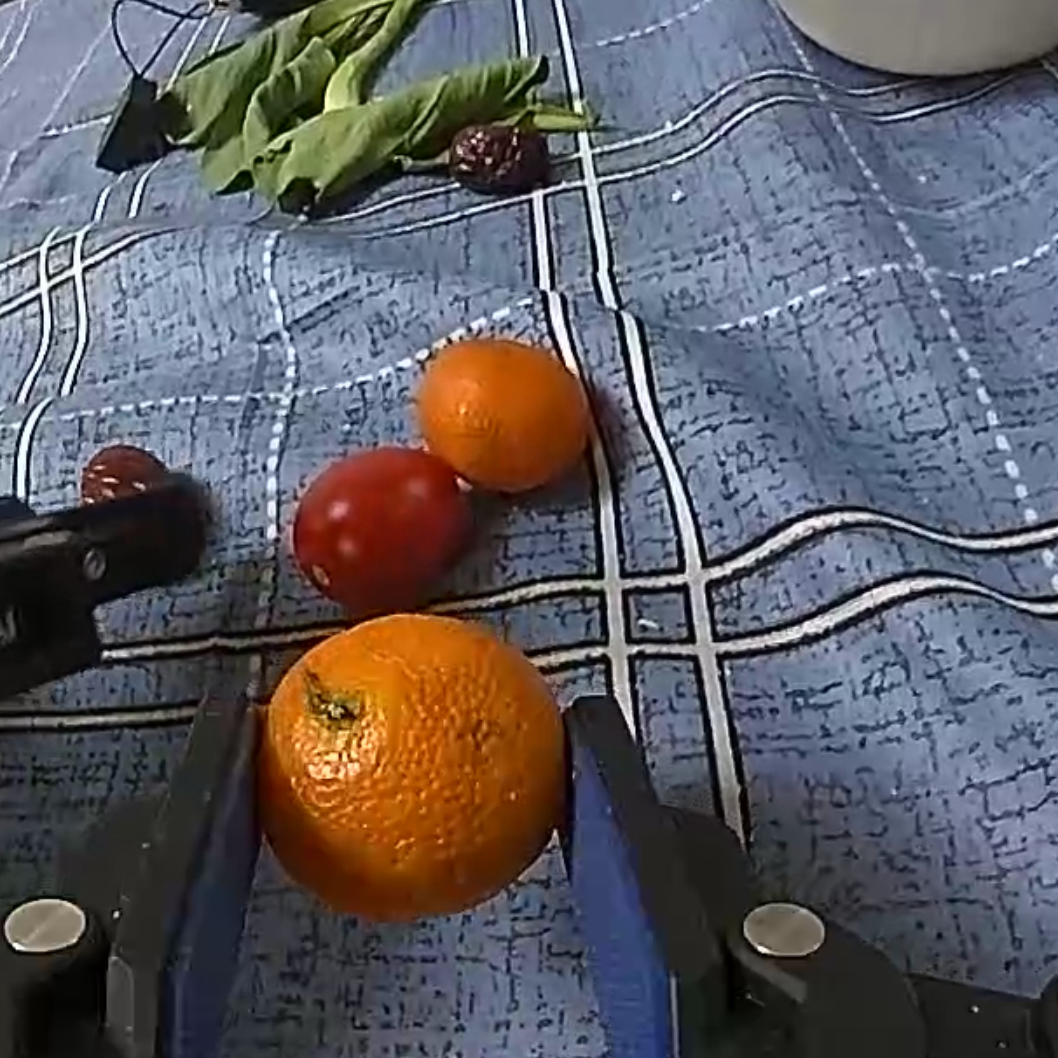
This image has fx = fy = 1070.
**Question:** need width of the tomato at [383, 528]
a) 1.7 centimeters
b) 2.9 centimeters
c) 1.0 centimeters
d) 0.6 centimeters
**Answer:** b

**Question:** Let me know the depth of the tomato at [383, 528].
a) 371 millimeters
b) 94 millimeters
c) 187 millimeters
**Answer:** c

